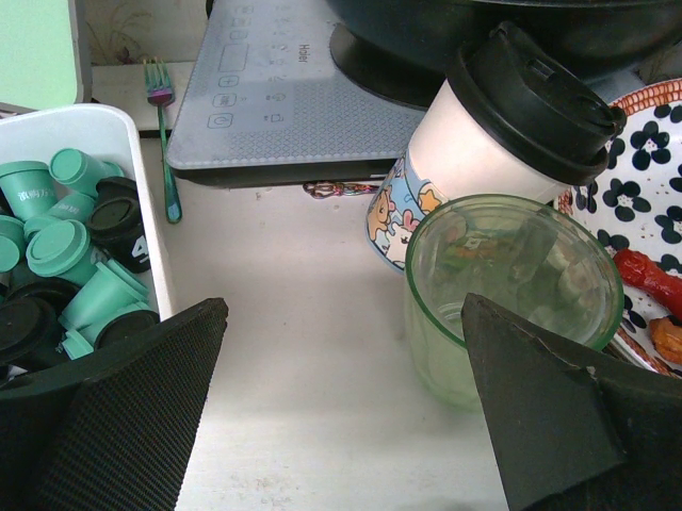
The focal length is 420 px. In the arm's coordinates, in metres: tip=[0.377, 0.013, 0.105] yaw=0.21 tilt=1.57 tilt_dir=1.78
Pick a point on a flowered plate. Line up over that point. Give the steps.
Flowered plate: at (650, 180)
Where the gripper would land: (341, 406)
Error right in the image ≈ 0.190 m
Error up in the image ≈ 0.116 m
Image right, in the arm's axes = (cos(yaw), sin(yaw)) = (cos(0.21), sin(0.21)) = (0.978, 0.208)
Image up, in the arm's axes = (-sin(yaw), cos(yaw)) = (-0.208, 0.978)
Move = error right × image right + error up × image up = 0.190 × (0.978, 0.208) + 0.116 × (-0.208, 0.978) = (0.162, 0.153) m
Goal = tip + move = (0.377, 0.013) + (0.162, 0.153) = (0.539, 0.166) m
Length of the move = √(0.162² + 0.153²) = 0.223 m
Lined up before moving (within 0.02 m)? 0.223 ≥ 0.02, so no
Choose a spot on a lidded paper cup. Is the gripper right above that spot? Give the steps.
Lidded paper cup: at (500, 137)
Where the gripper would land: (341, 406)
Error right in the image ≈ 0.070 m
Error up in the image ≈ 0.065 m
Image right, in the arm's axes = (cos(yaw), sin(yaw)) = (cos(0.21), sin(0.21)) = (0.978, 0.208)
Image up, in the arm's axes = (-sin(yaw), cos(yaw)) = (-0.208, 0.978)
Move = error right × image right + error up × image up = 0.070 × (0.978, 0.208) + 0.065 × (-0.208, 0.978) = (0.055, 0.078) m
Goal = tip + move = (0.377, 0.013) + (0.055, 0.078) = (0.432, 0.091) m
Length of the move = √(0.055² + 0.078²) = 0.095 m
Lined up (within 0.02 m)? 0.095 ≥ 0.02, so no
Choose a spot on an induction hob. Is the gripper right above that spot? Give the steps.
Induction hob: at (288, 97)
Where the gripper would land: (341, 406)
Error right in the image ≈ -0.038 m
Error up in the image ≈ 0.211 m
Image right, in the arm's axes = (cos(yaw), sin(yaw)) = (cos(0.21), sin(0.21)) = (0.978, 0.208)
Image up, in the arm's axes = (-sin(yaw), cos(yaw)) = (-0.208, 0.978)
Move = error right × image right + error up × image up = -0.038 × (0.978, 0.208) + 0.211 × (-0.208, 0.978) = (-0.081, 0.198) m
Goal = tip + move = (0.377, 0.013) + (-0.081, 0.198) = (0.296, 0.211) m
Length of the move = √((-0.081)² + 0.198²) = 0.214 m
Lined up (within 0.02 m)? 0.214 ≥ 0.02, so no
